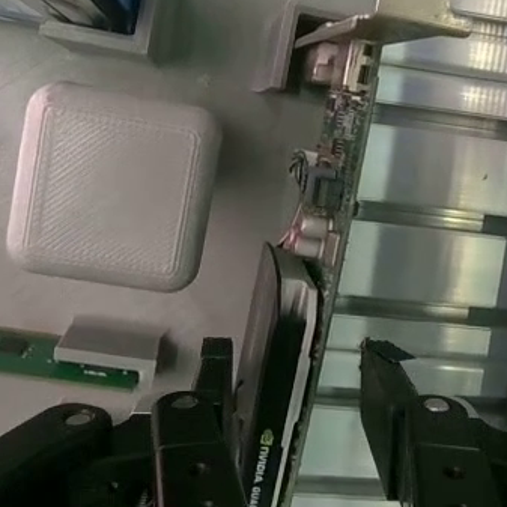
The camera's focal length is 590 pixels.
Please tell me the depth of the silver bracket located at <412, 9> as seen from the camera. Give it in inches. roughly 4.3 inches
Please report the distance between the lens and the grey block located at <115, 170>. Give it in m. roughly 0.087 meters
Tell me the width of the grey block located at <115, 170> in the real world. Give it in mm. roughly 29 millimeters
